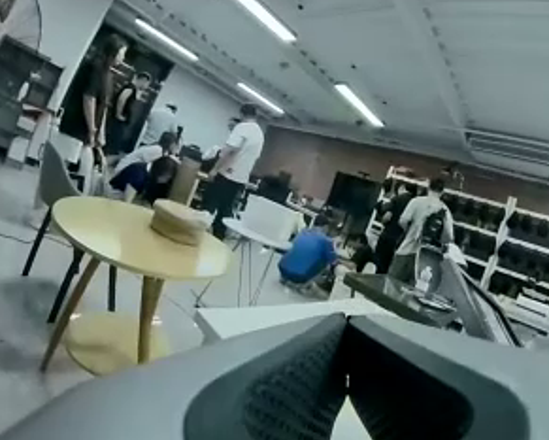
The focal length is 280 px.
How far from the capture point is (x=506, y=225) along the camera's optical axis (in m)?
2.901

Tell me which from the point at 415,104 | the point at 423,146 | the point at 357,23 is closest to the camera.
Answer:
the point at 357,23

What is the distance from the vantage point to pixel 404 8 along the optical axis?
164.6cm

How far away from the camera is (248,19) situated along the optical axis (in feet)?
10.433

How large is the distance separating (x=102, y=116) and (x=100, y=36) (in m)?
3.864

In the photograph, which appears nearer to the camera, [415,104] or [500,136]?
[500,136]

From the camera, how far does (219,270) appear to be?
83.8 cm

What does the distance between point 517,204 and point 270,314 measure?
168.76 inches

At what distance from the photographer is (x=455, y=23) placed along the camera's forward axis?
1.718 m

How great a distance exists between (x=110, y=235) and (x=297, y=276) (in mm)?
2222

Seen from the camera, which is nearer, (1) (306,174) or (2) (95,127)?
(2) (95,127)

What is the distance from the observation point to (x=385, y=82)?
330.9 cm

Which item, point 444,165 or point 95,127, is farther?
point 444,165

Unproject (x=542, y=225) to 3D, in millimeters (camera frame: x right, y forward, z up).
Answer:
(3287, 2590, -189)

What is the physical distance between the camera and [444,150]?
3810 mm

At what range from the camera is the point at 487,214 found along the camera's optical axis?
10.123 ft

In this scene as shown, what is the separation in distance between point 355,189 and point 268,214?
322.5 cm

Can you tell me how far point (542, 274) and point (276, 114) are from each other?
4943 millimetres

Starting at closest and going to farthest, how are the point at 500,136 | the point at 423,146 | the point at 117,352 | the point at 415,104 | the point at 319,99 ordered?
the point at 117,352 → the point at 500,136 → the point at 415,104 → the point at 423,146 → the point at 319,99

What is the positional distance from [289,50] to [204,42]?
176.8cm

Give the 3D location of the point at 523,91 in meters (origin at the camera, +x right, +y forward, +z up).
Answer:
(2.498, 1.996, 1.271)

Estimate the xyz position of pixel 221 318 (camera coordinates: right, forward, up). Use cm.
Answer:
(-9.2, 48.9, -16.6)

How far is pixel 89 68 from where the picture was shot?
74.19 inches
